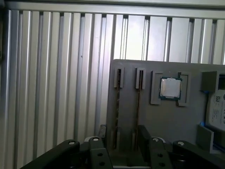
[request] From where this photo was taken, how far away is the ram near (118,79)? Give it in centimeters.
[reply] Approximately 23.4 centimeters.
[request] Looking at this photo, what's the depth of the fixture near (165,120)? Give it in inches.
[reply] Roughly 9.6 inches from the viewpoint.
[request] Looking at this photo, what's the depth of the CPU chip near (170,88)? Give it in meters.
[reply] It's roughly 0.229 meters from the lens.
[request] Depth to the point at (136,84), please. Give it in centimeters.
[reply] 24.1 centimeters, roughly.
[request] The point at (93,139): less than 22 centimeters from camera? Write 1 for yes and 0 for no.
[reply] 1
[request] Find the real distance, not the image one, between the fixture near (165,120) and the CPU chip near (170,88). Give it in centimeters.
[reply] Just about 5.7 centimeters.
